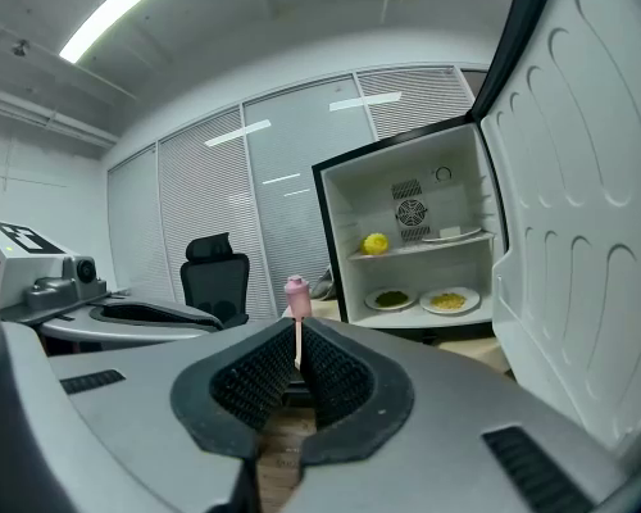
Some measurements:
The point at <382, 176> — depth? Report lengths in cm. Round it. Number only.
57
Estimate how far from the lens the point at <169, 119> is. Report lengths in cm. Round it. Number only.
151
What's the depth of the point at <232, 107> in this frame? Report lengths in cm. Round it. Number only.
144
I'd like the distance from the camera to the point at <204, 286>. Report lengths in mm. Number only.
1153
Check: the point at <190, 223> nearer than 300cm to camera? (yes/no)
Yes
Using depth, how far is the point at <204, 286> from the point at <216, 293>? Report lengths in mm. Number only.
101
